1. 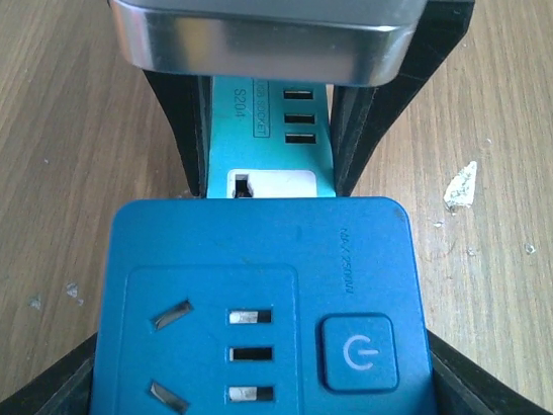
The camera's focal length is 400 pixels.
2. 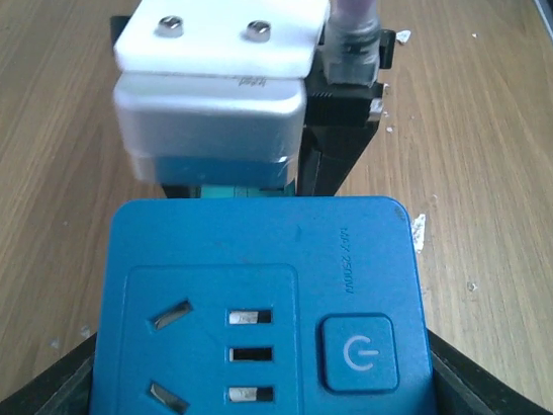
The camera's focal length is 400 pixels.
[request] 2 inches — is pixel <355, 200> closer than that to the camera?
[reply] no
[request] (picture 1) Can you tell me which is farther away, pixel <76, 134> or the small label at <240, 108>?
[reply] pixel <76, 134>
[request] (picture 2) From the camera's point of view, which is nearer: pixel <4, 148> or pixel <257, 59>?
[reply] pixel <257, 59>
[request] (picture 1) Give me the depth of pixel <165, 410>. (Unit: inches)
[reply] approx. 2.6 inches
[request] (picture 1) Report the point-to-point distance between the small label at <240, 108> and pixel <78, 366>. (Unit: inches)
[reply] approx. 4.7 inches
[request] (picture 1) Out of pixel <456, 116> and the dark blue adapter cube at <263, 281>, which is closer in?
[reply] the dark blue adapter cube at <263, 281>
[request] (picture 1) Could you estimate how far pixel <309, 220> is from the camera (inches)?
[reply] approx. 3.1 inches
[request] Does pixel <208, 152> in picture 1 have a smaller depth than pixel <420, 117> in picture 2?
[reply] yes
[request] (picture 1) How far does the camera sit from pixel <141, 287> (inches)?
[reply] approx. 2.9 inches
